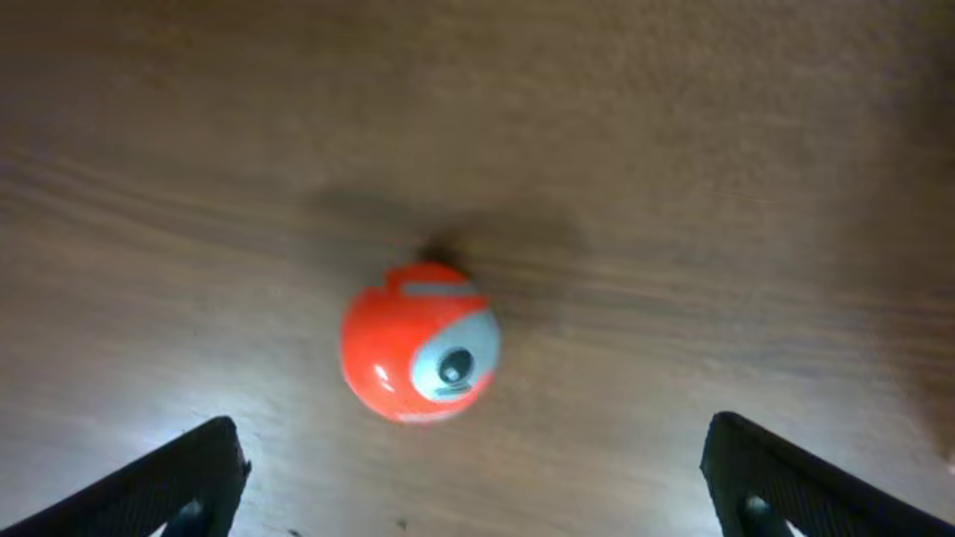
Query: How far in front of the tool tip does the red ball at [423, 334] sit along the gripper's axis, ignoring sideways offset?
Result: 63 millimeters.
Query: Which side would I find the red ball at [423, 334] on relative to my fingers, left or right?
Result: Left.
